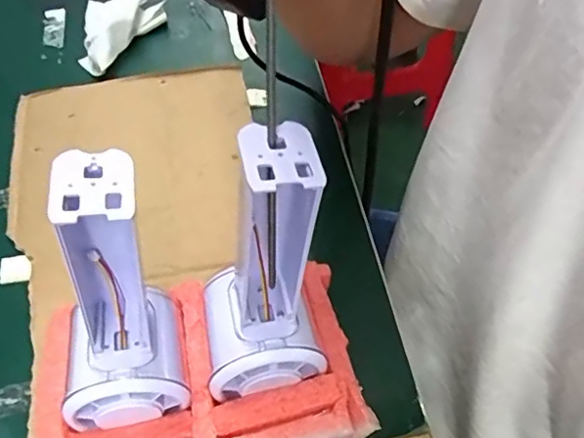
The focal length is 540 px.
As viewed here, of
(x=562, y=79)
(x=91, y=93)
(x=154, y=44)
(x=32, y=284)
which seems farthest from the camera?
(x=154, y=44)

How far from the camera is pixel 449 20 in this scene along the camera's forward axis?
0.356 metres

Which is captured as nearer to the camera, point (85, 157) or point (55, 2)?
point (85, 157)

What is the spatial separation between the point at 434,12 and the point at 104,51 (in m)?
0.273

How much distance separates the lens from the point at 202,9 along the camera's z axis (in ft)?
1.726

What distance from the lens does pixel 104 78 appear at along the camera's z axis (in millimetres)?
456

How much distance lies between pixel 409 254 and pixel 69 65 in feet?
1.093

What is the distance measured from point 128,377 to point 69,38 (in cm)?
37.7

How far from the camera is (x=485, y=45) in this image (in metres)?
0.310

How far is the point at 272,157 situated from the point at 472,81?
18.8 cm

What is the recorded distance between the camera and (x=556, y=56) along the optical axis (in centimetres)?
25.6

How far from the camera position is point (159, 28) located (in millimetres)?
503

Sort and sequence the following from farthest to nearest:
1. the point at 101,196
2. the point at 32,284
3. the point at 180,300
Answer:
the point at 32,284 > the point at 180,300 > the point at 101,196

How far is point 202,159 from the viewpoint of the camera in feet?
1.348

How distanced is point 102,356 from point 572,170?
227mm

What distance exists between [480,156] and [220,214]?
0.171m

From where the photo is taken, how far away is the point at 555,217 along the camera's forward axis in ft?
0.845

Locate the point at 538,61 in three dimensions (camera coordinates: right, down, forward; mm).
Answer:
(120, -77, 269)

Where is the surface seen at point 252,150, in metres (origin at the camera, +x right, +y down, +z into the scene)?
(-0.013, -0.023, 0.188)

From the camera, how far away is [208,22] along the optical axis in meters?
0.515

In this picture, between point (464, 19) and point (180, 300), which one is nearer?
point (180, 300)

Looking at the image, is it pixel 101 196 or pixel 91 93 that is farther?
pixel 91 93

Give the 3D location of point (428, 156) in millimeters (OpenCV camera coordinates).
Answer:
(94, -42, 376)
